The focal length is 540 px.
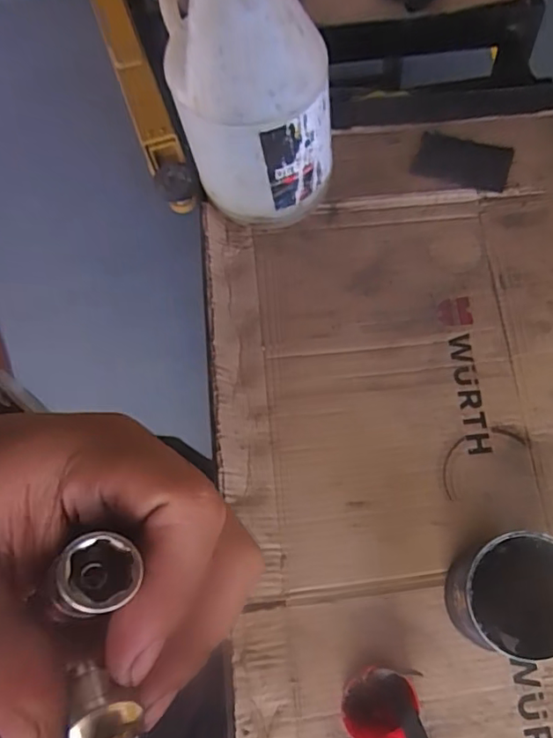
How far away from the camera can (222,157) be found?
1.873 feet

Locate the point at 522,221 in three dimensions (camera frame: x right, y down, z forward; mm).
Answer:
(294, -168, 634)

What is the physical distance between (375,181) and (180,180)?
1.06m

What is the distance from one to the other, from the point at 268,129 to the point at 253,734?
0.54 metres

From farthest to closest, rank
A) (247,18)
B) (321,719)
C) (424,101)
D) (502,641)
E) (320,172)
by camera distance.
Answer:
1. (424,101)
2. (320,172)
3. (247,18)
4. (321,719)
5. (502,641)

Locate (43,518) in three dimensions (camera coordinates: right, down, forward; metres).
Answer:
(-0.061, 0.042, 0.151)

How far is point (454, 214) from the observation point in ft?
2.12

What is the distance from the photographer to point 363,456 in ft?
1.76

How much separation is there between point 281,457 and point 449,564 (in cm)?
19.9

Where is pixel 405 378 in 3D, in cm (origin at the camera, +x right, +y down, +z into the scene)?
(14.1, 1.5, 56.8)

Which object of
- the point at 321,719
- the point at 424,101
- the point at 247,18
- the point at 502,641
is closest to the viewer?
the point at 502,641

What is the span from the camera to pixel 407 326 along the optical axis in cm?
59.3

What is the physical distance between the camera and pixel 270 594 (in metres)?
0.49

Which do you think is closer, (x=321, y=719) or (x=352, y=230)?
(x=321, y=719)

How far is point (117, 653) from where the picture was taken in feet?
0.41

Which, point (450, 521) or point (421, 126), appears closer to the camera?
point (450, 521)

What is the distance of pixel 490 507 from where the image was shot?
19.68 inches

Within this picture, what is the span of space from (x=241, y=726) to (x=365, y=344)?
1.284 ft

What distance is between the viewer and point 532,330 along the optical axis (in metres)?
0.57

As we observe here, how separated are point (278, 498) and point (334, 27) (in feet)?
1.91

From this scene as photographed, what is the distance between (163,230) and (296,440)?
1.31 meters

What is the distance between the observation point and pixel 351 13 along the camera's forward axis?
771 mm

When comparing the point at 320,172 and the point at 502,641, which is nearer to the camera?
the point at 502,641
